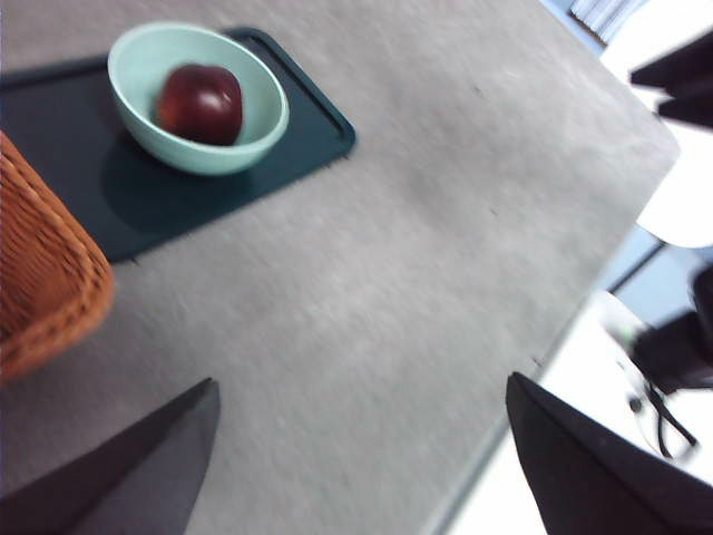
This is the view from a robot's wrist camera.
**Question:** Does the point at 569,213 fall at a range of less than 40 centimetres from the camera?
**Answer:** no

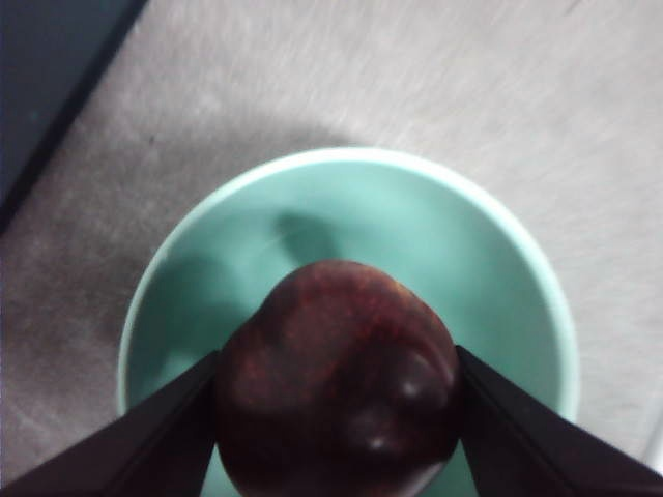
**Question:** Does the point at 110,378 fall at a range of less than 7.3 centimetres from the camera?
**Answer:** no

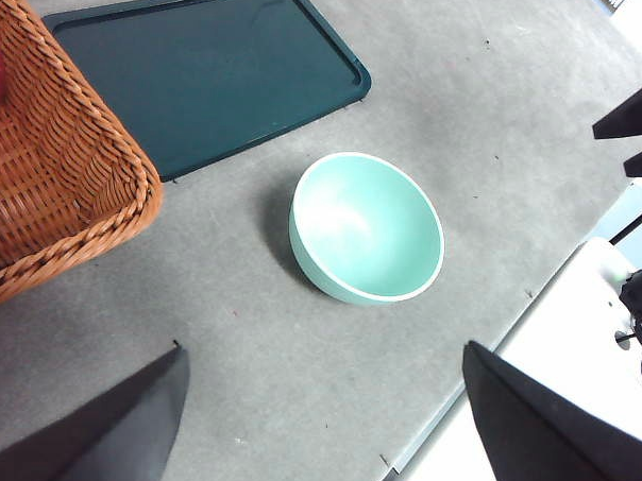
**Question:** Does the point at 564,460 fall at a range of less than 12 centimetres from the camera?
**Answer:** yes

